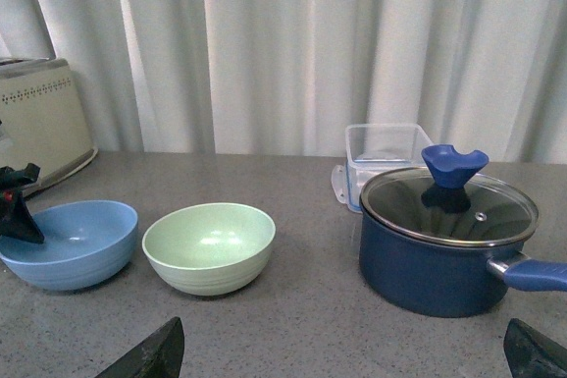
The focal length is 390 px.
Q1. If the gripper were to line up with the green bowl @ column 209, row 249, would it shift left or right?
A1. Left

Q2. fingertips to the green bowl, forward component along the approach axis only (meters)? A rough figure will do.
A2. Approx. 0.31 m

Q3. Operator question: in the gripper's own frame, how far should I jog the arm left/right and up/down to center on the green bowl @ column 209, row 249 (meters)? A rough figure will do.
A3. 0.12 m left, 0.17 m down

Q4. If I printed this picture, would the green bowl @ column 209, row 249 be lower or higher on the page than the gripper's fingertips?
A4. Higher

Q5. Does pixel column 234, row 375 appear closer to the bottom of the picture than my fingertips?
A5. Yes

